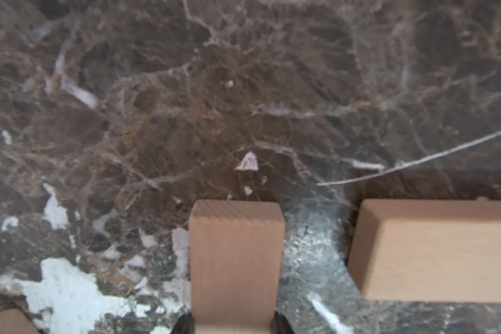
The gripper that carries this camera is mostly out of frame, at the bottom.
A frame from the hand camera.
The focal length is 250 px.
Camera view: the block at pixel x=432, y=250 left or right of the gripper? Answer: right
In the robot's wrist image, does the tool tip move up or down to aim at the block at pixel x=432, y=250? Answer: up
